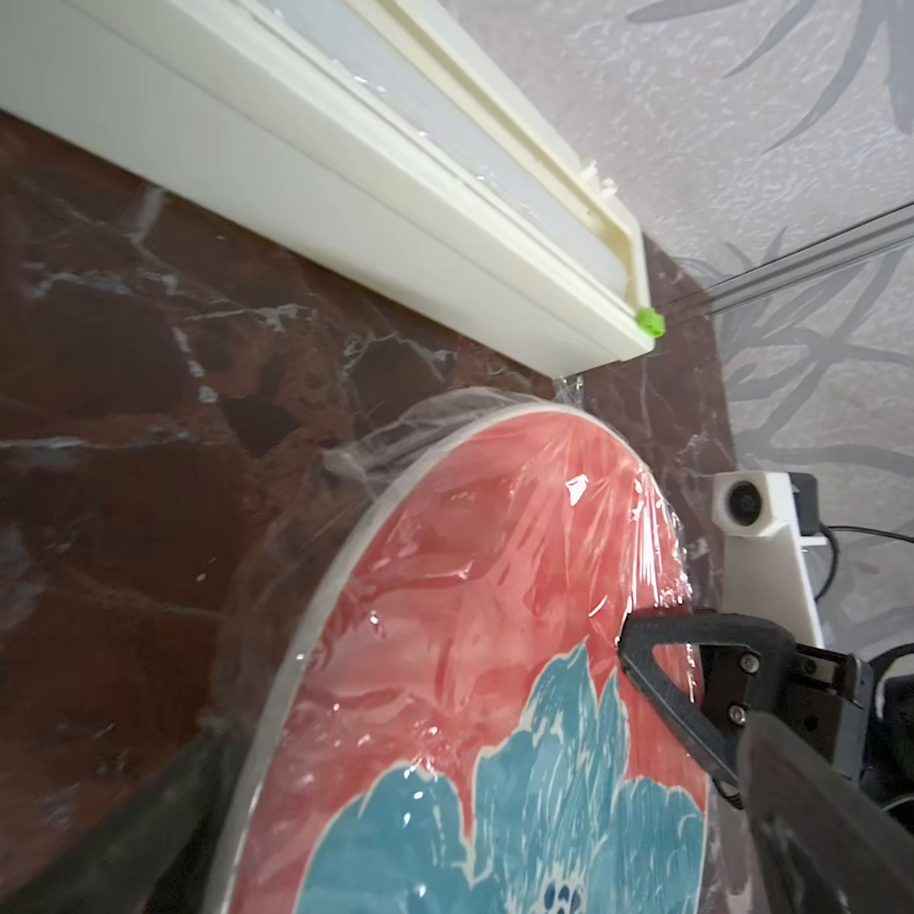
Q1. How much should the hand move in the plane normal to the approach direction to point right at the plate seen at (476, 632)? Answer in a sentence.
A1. It's 0.5 centimetres left and 2.3 centimetres down in the gripper's frame.

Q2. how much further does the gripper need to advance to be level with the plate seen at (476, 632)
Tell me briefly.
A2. Close to 5.0 centimetres.

